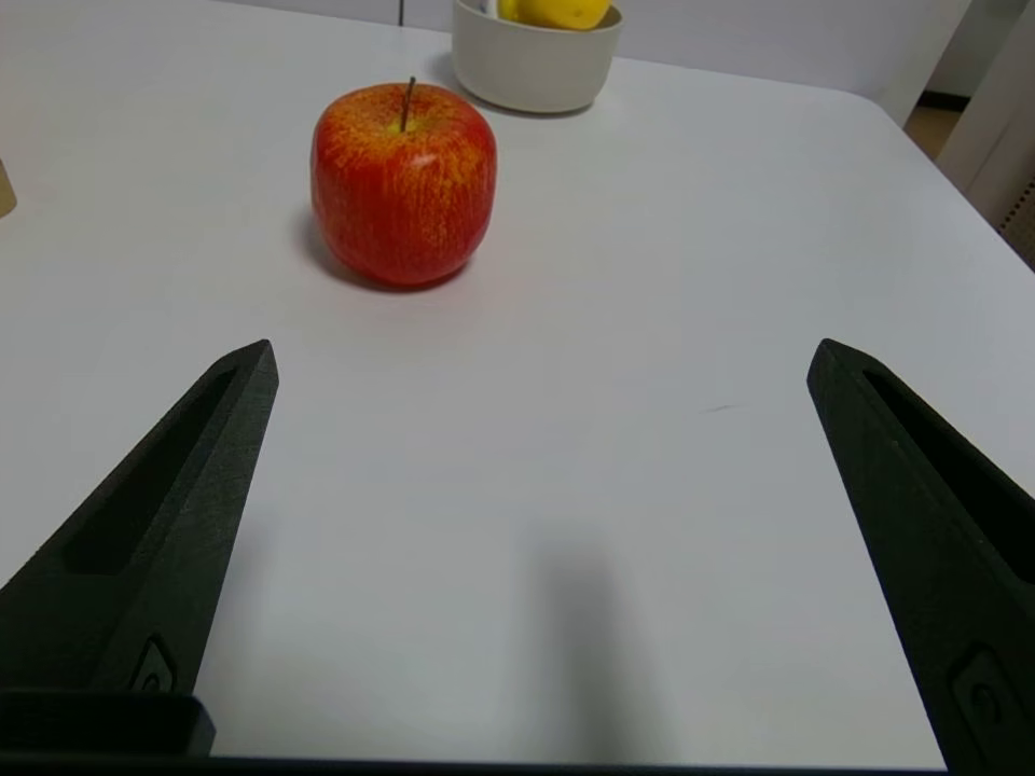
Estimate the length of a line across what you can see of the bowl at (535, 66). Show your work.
Actual span ≈ 10.8 cm
Edges: (451, 53), (610, 63)
Span in the image = √((610 − 451)² + (63 − 53)²) = 159 px
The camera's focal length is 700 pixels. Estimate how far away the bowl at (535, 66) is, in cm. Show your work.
Distance from the camera = focal length × actual span ÷ span in the image = 700 × 10.8 ÷ 159 = 47.5 cm
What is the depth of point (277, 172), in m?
0.377
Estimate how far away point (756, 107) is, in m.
0.544
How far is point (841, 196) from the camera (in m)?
0.438
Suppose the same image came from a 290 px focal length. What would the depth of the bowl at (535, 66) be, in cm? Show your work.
Distance from the camera = focal length × actual span ÷ span in the image = 290 × 10.8 ÷ 159 = 19.7 cm
